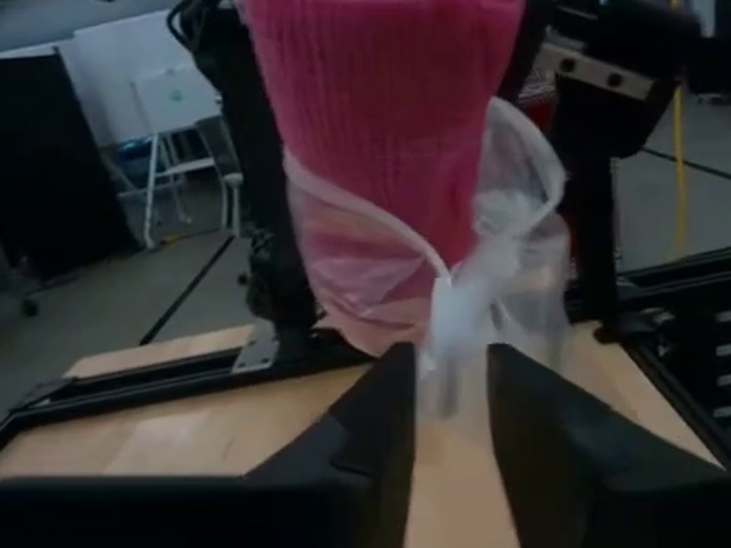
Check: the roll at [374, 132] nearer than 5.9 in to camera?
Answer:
Yep
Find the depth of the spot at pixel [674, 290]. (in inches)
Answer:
Around 23.2 in
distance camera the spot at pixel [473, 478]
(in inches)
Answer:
Around 17.0 in
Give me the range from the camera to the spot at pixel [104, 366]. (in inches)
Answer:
Around 30.8 in
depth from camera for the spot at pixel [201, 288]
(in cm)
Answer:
Around 348.4 cm
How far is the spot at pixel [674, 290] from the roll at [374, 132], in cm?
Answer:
Around 60.0 cm
